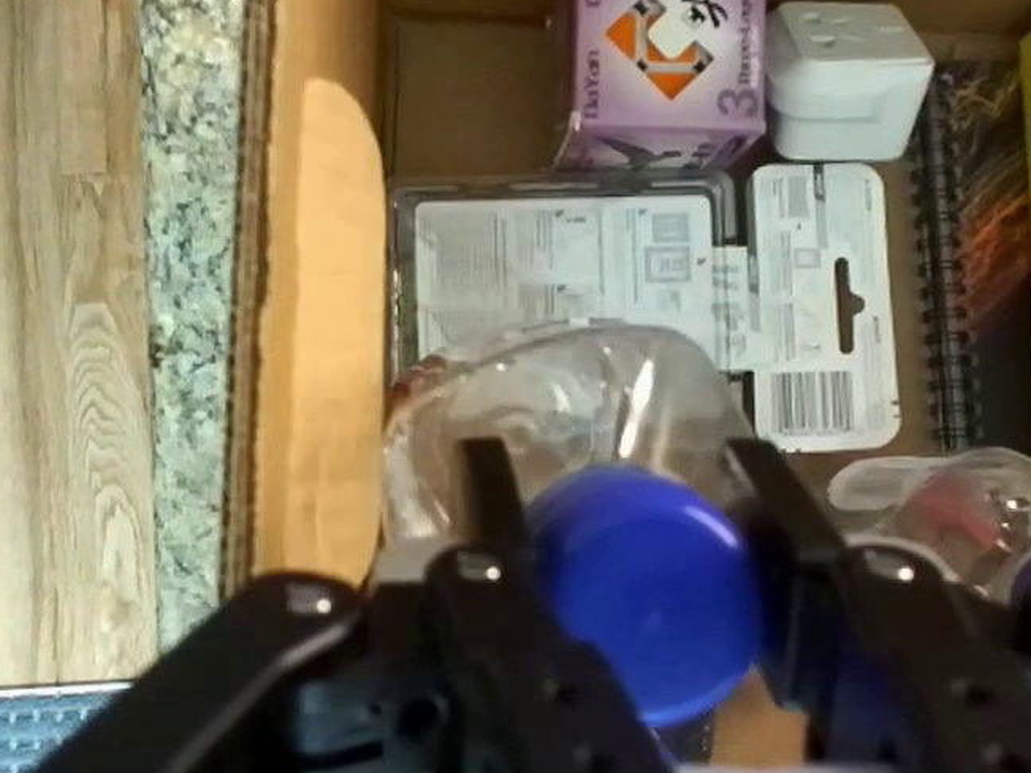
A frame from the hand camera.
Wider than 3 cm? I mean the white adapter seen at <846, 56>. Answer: Yes.
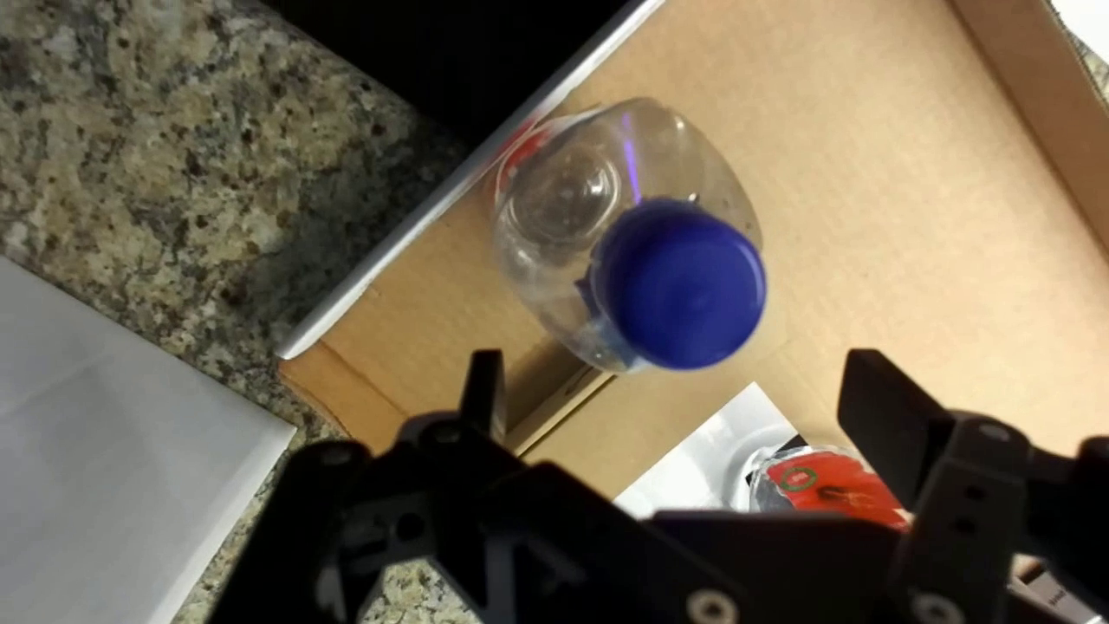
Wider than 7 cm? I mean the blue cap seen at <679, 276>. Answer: No.
